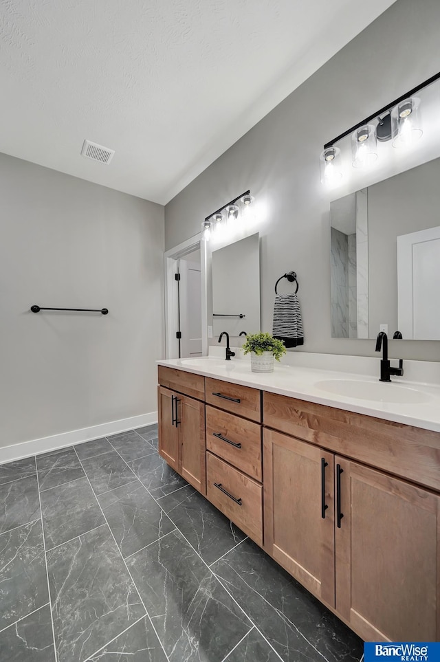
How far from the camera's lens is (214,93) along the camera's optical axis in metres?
1.71

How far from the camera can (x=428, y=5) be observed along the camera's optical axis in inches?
43.0

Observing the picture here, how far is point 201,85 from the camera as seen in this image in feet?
5.40

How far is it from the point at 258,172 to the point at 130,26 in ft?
3.31

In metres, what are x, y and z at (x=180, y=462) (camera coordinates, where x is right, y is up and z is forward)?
(-0.27, -0.88, 1.76)

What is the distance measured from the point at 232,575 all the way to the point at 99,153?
3.01 metres

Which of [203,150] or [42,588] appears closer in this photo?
[42,588]

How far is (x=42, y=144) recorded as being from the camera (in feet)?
6.95

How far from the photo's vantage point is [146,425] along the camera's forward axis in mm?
3041

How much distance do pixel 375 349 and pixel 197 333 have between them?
238 cm

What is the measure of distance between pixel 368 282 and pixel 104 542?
1887mm

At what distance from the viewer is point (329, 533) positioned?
89cm

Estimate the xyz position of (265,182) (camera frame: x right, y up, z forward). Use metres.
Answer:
(0.32, 1.05, 1.85)

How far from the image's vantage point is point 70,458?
7.48ft

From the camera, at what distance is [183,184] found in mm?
2715

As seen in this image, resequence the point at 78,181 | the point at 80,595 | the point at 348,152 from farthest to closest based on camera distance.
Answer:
the point at 78,181 > the point at 348,152 > the point at 80,595

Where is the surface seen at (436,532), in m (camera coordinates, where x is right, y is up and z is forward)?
(0.54, -0.50, 0.66)

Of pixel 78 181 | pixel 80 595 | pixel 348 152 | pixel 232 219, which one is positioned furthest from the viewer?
pixel 78 181

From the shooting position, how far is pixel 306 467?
96 centimetres

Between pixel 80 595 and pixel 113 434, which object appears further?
pixel 113 434

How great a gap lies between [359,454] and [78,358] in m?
2.58

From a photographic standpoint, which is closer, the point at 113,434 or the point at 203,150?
the point at 203,150

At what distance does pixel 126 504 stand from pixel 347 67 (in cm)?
278
